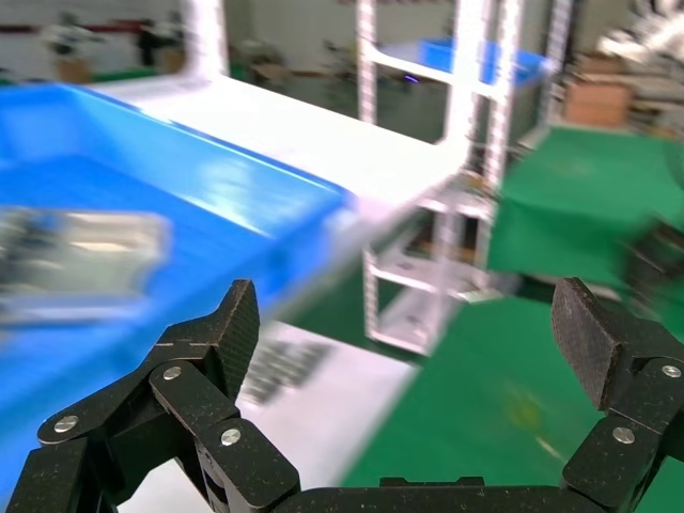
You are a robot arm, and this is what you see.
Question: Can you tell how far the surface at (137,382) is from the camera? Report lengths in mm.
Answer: Approx. 108 mm.

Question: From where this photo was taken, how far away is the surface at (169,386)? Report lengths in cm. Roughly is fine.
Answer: Approx. 10 cm.

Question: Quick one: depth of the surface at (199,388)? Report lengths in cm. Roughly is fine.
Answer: Approx. 10 cm.

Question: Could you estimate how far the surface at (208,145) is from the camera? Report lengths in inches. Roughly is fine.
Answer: Approx. 16 in.

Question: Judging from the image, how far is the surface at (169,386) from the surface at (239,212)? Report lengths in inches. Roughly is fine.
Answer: Approx. 12 in.

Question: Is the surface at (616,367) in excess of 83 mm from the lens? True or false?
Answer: True.

